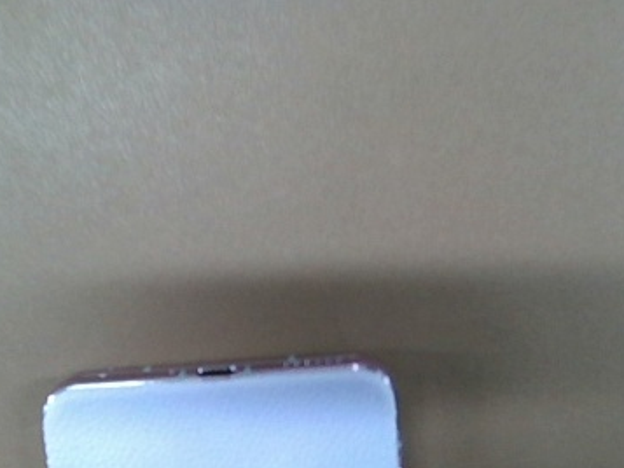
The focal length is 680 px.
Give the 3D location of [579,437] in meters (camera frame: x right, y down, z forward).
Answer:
(0.064, 0.049, 0.159)

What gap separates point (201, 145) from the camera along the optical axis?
15.0 cm

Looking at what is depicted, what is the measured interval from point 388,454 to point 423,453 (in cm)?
2.7

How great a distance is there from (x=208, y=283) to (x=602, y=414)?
0.322 ft

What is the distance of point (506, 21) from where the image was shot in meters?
0.154

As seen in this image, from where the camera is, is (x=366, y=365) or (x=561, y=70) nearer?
(x=366, y=365)

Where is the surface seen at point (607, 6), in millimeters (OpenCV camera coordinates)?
(66, -51, 156)

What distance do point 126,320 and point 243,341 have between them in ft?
0.087

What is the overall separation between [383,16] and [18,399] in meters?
0.118

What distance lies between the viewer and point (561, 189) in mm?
157

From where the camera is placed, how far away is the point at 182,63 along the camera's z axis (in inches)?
5.87

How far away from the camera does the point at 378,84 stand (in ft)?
0.500

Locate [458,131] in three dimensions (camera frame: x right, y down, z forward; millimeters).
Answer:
(33, -23, 154)

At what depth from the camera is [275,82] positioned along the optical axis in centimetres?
15.1

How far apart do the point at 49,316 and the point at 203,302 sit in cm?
3.4

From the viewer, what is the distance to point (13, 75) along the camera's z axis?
0.146 meters

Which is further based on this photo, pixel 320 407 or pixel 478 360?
pixel 478 360

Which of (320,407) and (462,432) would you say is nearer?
(320,407)

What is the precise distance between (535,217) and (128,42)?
99mm

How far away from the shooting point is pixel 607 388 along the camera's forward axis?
159mm

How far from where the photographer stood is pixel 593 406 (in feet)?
0.523
